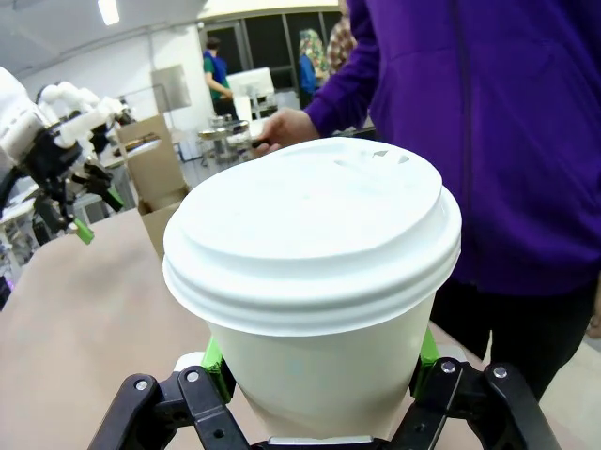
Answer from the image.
Tell me how far it is between pixel (220, 24) and pixel (143, 51). I need it in m. A rough figure will do. 1.5
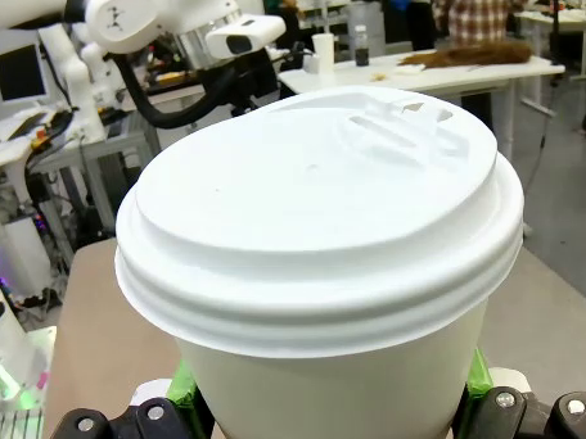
Tell me how far it is between pixel (58, 140) and pixel (64, 62). I need it in m. A rough figure will do. 0.4
